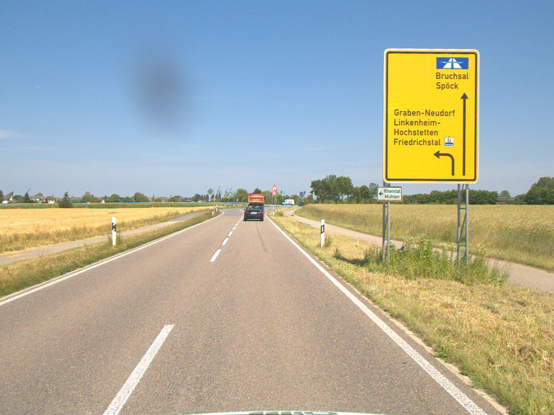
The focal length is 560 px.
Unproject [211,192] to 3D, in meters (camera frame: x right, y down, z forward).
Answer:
(-8.23, -1.78, 69.97)

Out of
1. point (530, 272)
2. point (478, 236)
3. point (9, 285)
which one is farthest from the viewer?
point (478, 236)

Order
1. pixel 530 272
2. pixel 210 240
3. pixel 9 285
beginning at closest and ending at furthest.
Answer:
pixel 9 285, pixel 530 272, pixel 210 240

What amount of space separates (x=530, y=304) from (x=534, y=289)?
170cm

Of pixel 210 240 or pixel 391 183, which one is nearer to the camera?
pixel 391 183

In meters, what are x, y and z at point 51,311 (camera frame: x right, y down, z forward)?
(-3.27, 1.44, 8.03)

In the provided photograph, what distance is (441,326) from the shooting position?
7.01 m

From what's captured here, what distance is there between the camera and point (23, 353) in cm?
579

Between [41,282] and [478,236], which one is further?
[478,236]

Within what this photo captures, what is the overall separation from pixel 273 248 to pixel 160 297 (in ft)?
35.0

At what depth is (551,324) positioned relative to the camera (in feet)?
25.7

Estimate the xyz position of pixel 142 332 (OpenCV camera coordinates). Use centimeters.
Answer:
(-163, 145, 679)

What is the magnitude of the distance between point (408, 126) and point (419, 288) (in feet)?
14.4

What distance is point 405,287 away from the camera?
34.4 ft

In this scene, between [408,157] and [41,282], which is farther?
[408,157]

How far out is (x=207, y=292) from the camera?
9761 mm

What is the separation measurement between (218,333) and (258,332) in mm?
491

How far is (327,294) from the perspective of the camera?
32.3ft

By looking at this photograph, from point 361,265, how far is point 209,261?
4.02 metres

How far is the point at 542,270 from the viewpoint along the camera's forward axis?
16.0 meters

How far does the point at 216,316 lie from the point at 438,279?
6766mm

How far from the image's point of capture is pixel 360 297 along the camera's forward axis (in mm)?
9492

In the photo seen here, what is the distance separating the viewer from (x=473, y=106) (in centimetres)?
1334
